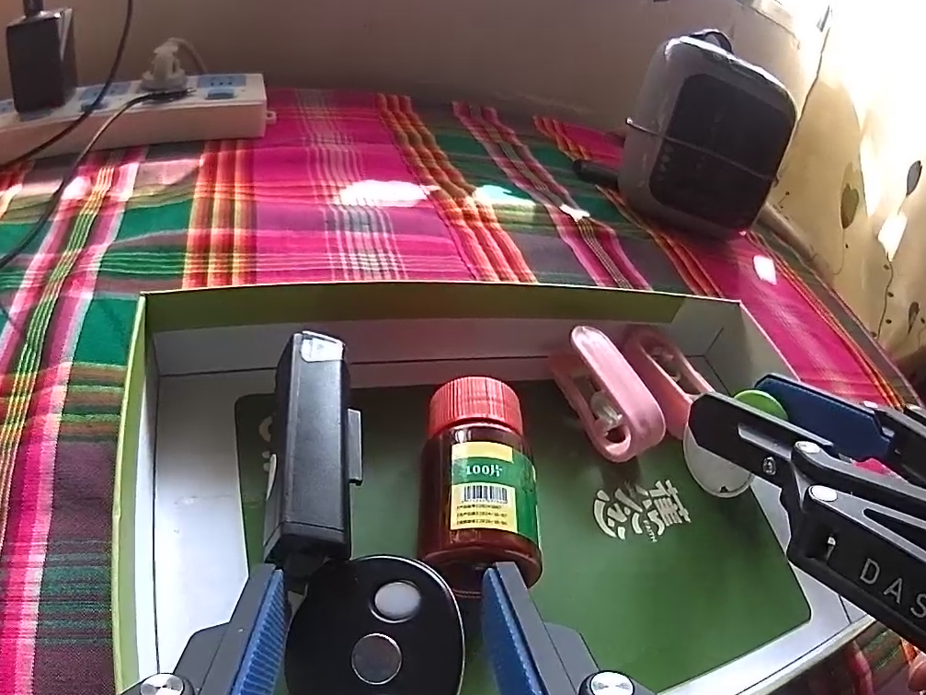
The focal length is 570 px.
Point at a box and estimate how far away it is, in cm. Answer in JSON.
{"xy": [691, 597], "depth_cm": 15.6}
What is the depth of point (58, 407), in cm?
16.4
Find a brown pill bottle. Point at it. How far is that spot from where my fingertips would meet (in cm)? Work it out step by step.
Where the fingertips would meet: at (379, 580), depth ≈ 13.1 cm
Brown pill bottle: at (481, 515), depth ≈ 12.8 cm
Ahead = object depth - fingertip depth = 12.8 - 13.1 = -0.3 cm
Right of the fingertips ≈ 2.3 cm
Down from the fingertips ≈ -1.6 cm
Distance = √(ahead² + right² + down²) = √((-0.3)² + 2.3² + (-1.6)²) = 2.8 cm
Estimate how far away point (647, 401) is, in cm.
17.5
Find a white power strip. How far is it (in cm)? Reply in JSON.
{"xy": [225, 103], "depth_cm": 29.7}
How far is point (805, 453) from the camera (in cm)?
12.0
